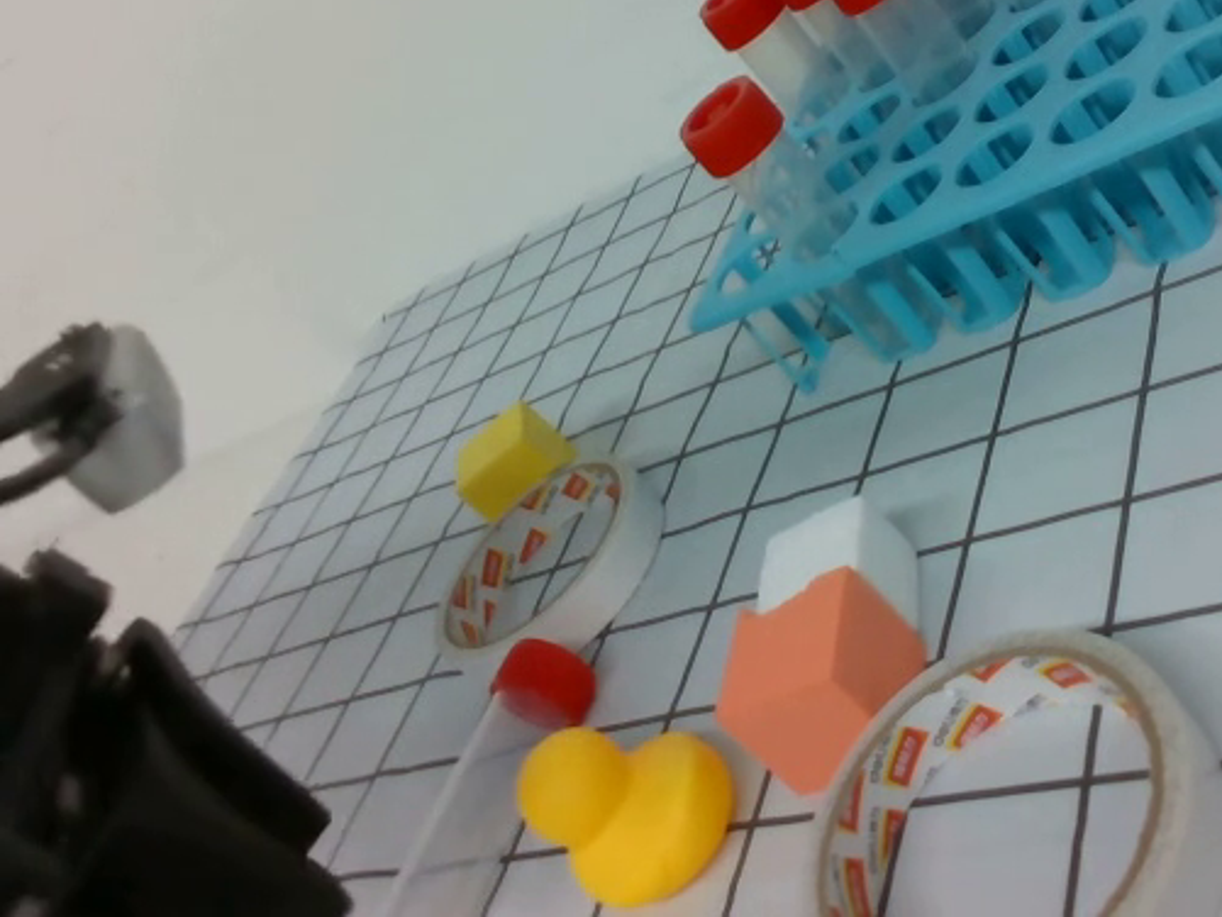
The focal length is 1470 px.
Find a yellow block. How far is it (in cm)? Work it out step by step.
Pixel: (513, 457)
Edge pixels: (459, 497), (553, 424)
Size in the image = sqrt((553 - 459)^2 + (497 - 424)^2) = 119 px
Real size ≈ 4.5 cm
Depth = focal length * real size / size in the image = 1470 * 4.5 / 119 = 55.6 cm
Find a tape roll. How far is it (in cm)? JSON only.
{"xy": [1028, 774], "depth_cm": 32.3}
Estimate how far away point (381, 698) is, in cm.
55.7
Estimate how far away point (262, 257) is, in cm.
93.1
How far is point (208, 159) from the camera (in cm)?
88.3
